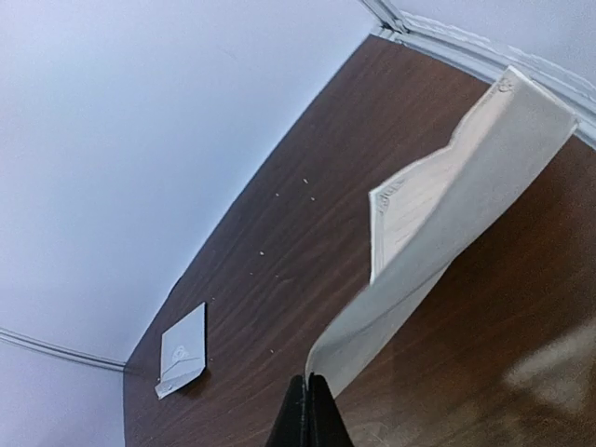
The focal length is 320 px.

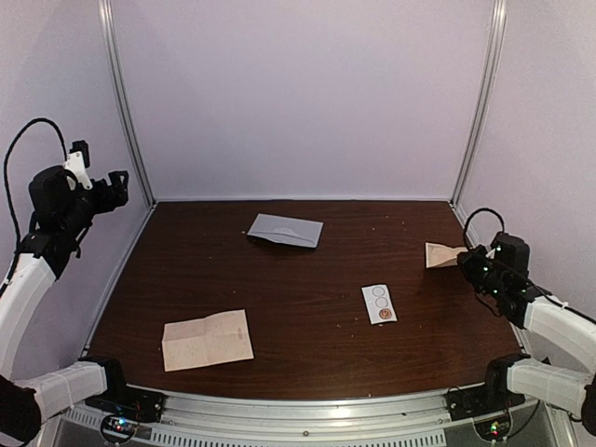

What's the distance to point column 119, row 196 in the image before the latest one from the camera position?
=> 0.514 meters.
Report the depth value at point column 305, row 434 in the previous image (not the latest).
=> 0.064 meters.
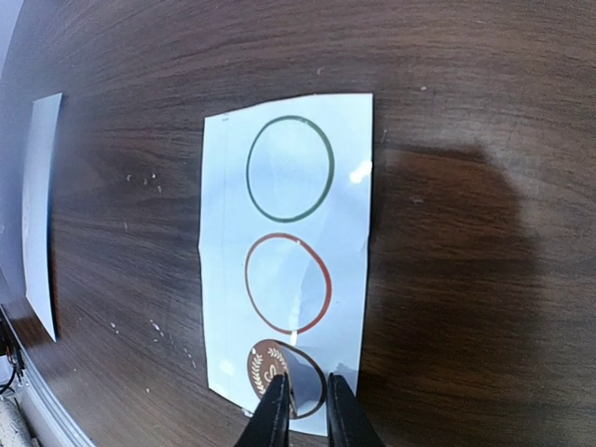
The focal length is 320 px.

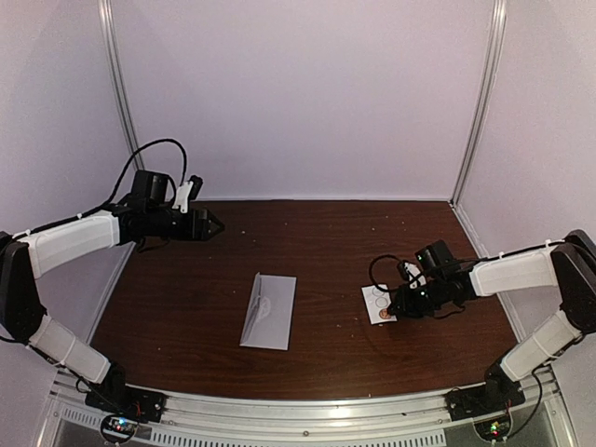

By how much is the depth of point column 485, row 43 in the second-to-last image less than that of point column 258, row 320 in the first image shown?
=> 0.308 meters.
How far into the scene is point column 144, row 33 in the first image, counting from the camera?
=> 0.361 meters.
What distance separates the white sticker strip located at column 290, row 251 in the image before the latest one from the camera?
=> 0.099 meters.
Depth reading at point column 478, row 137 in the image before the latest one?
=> 0.074 meters.
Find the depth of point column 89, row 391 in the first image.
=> 0.740 meters.
